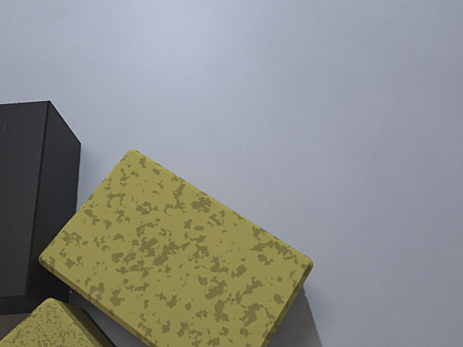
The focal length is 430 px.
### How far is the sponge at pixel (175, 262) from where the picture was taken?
About 17.1 centimetres.

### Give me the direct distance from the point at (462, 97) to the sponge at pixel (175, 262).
About 18.9 centimetres.

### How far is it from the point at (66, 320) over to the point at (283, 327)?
About 9.4 centimetres.

